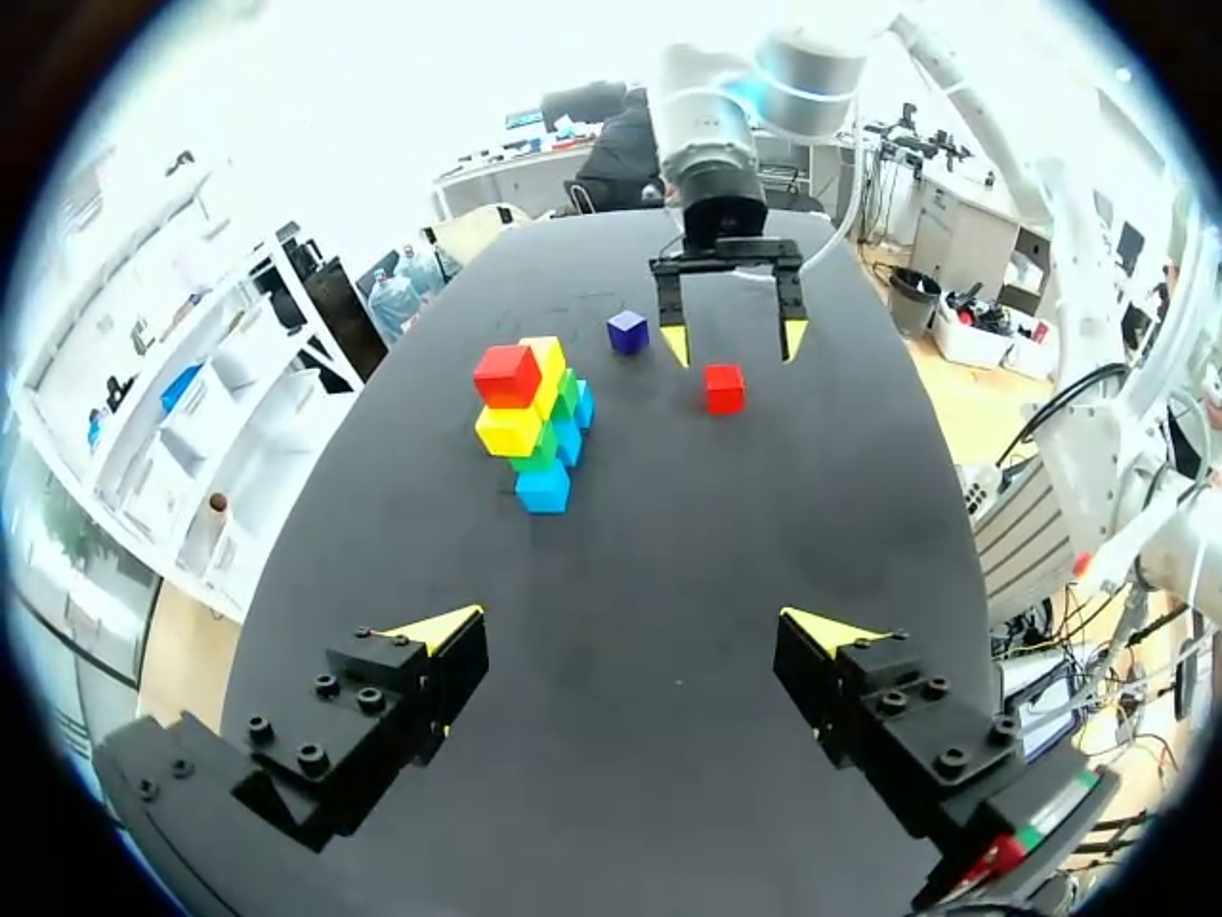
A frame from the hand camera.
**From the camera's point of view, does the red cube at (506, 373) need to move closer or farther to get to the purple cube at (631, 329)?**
farther

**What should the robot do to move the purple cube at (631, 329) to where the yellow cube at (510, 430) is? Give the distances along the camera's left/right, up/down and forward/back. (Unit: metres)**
0.075 meters to the left, 0.116 meters down, 0.146 meters back

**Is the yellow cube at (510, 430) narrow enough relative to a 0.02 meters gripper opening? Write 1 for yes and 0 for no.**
0

